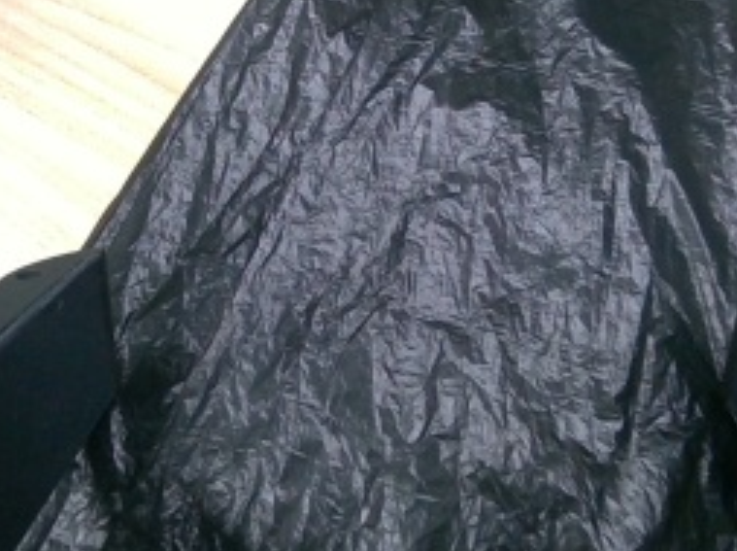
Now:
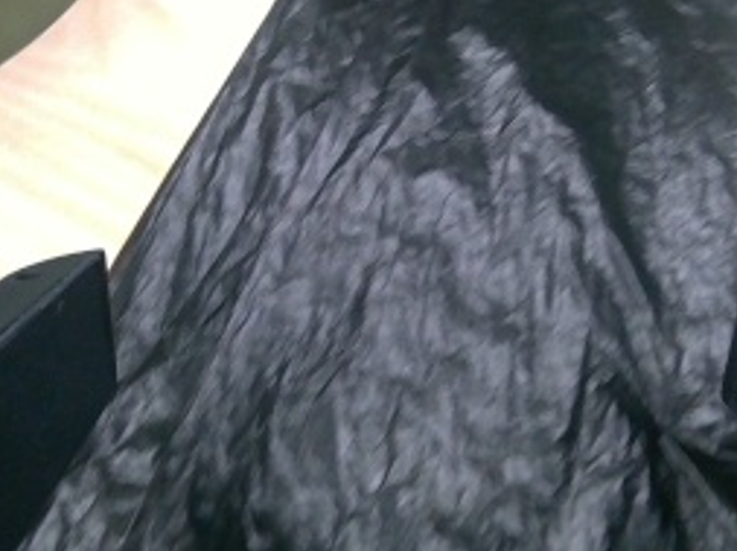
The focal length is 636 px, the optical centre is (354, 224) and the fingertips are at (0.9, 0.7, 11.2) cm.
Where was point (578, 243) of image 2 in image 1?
[639, 186]
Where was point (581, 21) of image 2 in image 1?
out of view
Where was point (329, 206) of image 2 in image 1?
[365, 133]
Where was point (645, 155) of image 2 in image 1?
[711, 98]
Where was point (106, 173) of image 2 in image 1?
[115, 88]
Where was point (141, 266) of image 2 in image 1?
[156, 189]
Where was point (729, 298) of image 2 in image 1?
out of view
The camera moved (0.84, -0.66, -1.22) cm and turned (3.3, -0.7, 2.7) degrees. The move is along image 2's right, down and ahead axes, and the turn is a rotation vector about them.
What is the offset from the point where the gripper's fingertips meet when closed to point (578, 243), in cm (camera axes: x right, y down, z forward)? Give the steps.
Match in image 1: (639, 186)
Lens distortion: small
Corrected for the turn = (639, 186) rotated by (-3.3, 0.7, -2.7) degrees = (646, 209)
Shift in x = 646 - 578 = 68 px
Pixels from centre = 646 - 354 = 292 px
Depth = (focal length * move right - pixels from centre * move ahead) / shift = (636 * 0.84 - 292 * (-1.22)) / 68 = (534.24 - (-356.24)) / 68 = 890.48 / 68 = 13.1 cm
Right of the camera = (x - centre x) * depth / focal length = (578 - 354) * 13.1 / 636 = 4.6 cm
Down from the camera = (y - centre y) * depth / focal length = (243 - 224) * 13.1 / 636 = 0.4 cm
From the fingertips = (right, down, depth) - fingertips = (4.6, 0.4, 13.1) - (0.9, 0.7, 11.2) = (3.7, -0.3, 1.9) cm
Between the fingers? no
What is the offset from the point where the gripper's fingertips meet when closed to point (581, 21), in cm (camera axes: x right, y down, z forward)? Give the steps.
Match in image 1: out of view, so can't triangulate
Estimated depth ~ 16.0 cm
Right of the camera = (x - centre x) * depth / focal length = (581 - 354) * 16.0 / 636 = 5.7 cm
Down from the camera = (y - centre y) * depth / focal length = (21 - 224) * 16.0 / 636 = -5.1 cm
From the fingertips = (right, down, depth) - fingertips = (5.7, -5.1, 16.0) - (0.9, 0.7, 11.2) = (4.8, -5.8, 4.8) cm
Between the fingers? no
